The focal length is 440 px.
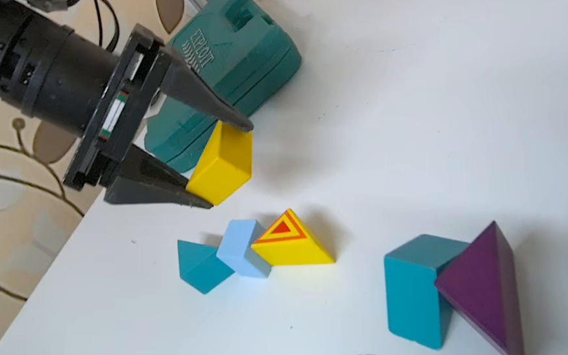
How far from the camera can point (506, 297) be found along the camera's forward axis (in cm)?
21.0

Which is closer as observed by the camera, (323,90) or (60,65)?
(60,65)

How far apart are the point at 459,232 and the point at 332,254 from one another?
8.1 centimetres

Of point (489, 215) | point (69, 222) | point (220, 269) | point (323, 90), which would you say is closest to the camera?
point (489, 215)

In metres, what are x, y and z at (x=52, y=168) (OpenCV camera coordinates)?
(-0.360, -0.014, 0.637)

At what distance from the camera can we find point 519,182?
0.263 meters

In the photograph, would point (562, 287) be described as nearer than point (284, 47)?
Yes

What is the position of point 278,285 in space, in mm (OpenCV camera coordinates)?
(-6, 71, 321)

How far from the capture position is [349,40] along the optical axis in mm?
440

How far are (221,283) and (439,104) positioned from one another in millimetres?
208

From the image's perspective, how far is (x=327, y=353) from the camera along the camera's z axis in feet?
0.892

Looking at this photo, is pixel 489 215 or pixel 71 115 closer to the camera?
pixel 71 115

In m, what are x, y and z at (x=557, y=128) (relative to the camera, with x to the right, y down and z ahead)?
(0.152, -0.028, 0.268)

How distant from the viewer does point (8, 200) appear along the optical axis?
595mm

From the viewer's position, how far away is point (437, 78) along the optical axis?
34.3cm

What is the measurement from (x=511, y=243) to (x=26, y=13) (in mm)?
292

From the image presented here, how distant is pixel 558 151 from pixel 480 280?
0.312ft

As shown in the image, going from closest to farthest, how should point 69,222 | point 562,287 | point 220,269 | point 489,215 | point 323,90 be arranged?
1. point 562,287
2. point 489,215
3. point 220,269
4. point 323,90
5. point 69,222

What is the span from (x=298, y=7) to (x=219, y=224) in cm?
30.2

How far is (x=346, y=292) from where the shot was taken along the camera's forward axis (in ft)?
0.942

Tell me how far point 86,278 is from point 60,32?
32.8 cm

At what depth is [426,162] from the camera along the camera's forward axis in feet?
1.004

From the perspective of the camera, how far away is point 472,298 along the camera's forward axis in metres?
0.214
